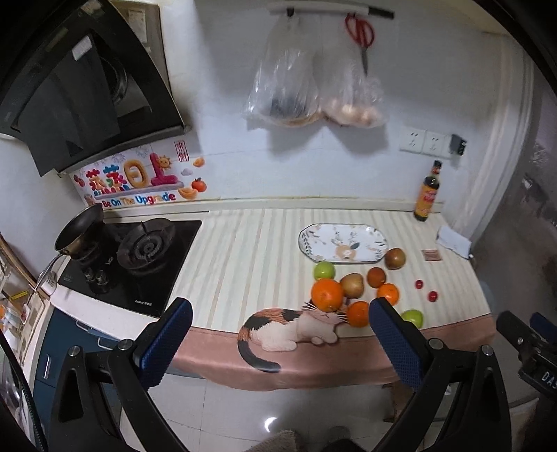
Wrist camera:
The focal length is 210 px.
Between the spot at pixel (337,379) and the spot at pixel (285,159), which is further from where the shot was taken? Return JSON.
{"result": "spot at pixel (285,159)"}
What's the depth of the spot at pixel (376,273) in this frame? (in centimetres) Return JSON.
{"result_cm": 49.7}
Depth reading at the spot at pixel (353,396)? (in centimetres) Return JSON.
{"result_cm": 85.4}
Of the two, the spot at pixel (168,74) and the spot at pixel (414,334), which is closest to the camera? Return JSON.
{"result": "spot at pixel (414,334)"}
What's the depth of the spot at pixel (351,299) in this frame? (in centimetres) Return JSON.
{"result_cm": 49.4}
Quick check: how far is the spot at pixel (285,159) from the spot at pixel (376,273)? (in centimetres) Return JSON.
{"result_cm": 43.2}
